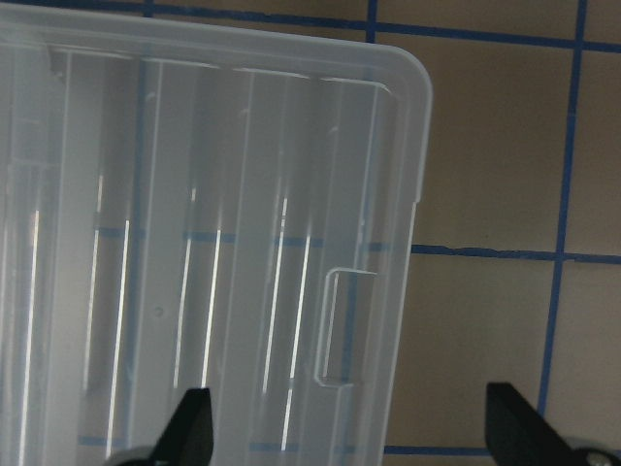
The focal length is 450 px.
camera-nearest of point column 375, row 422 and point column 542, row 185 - point column 375, row 422
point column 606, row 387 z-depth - 54.0 cm
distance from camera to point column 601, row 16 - 49.7 cm
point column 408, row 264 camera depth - 51.5 cm
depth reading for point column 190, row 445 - 12.2 cm
